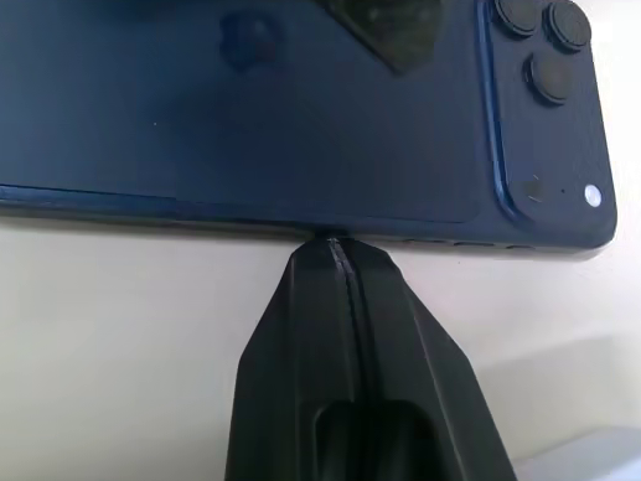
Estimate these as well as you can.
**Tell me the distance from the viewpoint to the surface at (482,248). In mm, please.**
121 mm

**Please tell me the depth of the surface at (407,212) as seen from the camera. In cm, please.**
10.3 cm

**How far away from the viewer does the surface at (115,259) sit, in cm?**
8.9 cm

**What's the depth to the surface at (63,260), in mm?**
87 mm

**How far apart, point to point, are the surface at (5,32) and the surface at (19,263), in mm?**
40 mm

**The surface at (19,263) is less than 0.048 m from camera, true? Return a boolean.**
False

